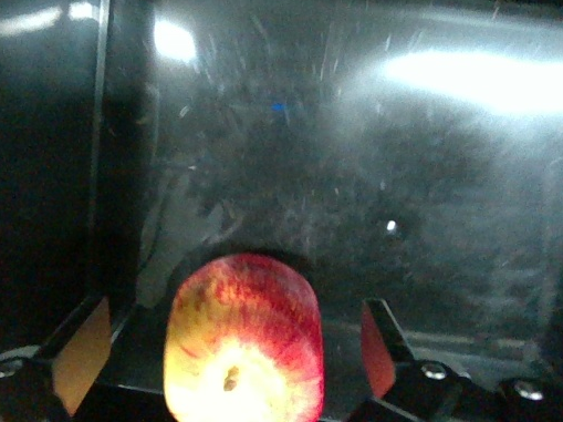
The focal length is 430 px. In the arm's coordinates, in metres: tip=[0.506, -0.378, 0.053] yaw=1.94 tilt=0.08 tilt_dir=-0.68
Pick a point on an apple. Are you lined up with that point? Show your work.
Apple: pixel (242, 360)
Spot straight below the gripper: (235, 323)
Error right in the picture ≈ 0.005 m
Error up in the picture ≈ -0.007 m
Picture right, in the arm's axes = (cos(yaw), sin(yaw)) = (cos(1.94), sin(1.94)) = (-0.361, 0.933)
Picture up, in the arm's axes = (-sin(yaw), cos(yaw)) = (-0.933, -0.361)
Move = error right × picture right + error up × picture up = 0.005 × (-0.361, 0.933) + (-0.007) × (-0.933, -0.361) = (0.005, 0.007) m
Goal = tip + move = (0.506, -0.378) + (0.005, 0.007) = (0.511, -0.371) m
Length of the move = √(0.005² + 0.007²) = 0.009 m
Lined up (within 0.02 m)? 0.009 < 0.02, so yes
